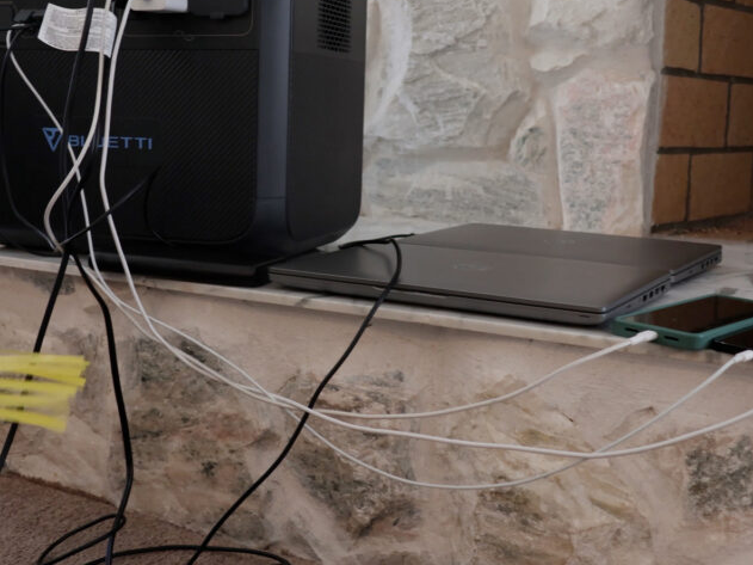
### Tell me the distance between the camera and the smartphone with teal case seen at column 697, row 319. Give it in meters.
1.26m

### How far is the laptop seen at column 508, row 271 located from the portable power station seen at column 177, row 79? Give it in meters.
0.36m

